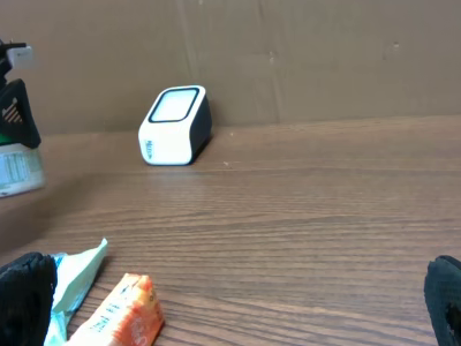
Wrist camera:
how far ahead along the gripper direction is the small orange packet at <125, 323>
In centimeters, please.
11.4cm forward.
Should the hand be moved left or right to match up with the small orange packet at <125, 323>?
Left, no doubt.
Is the small orange packet at <125, 323> higher or lower than the gripper's aim point in the wrist camera, and by what distance? In centimeters, please.
That's 16.1cm down, gripper frame.
